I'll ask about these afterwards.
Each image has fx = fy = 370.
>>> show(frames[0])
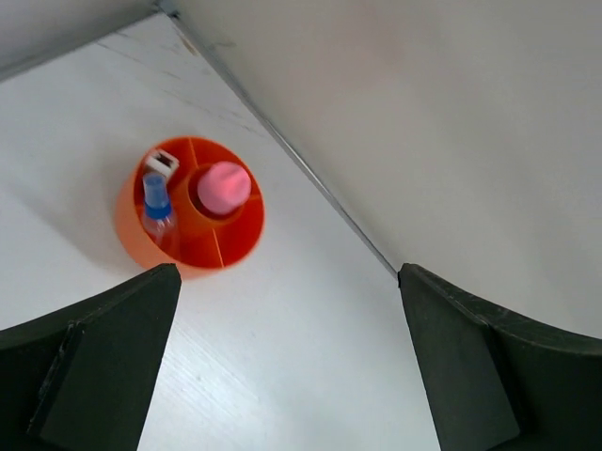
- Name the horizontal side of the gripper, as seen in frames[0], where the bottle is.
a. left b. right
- a
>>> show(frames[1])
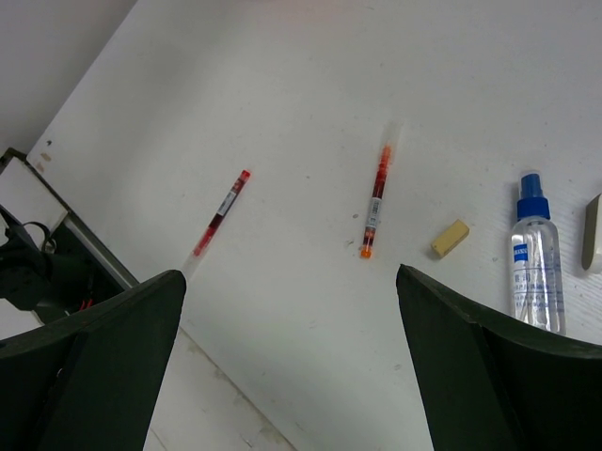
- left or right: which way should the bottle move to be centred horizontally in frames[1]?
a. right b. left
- b
